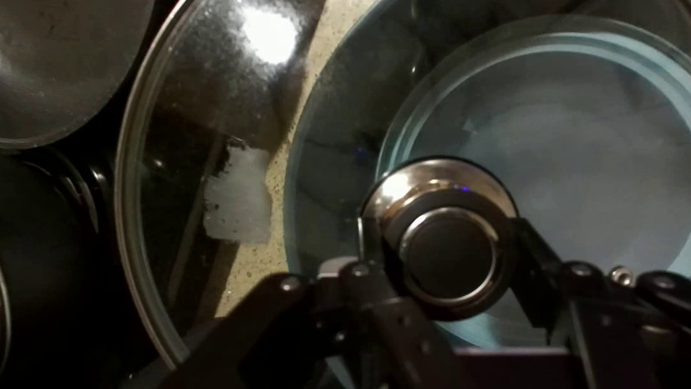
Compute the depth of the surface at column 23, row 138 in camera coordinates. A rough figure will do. 32 cm
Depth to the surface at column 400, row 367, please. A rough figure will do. 8 cm
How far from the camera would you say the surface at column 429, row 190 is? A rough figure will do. 16 cm
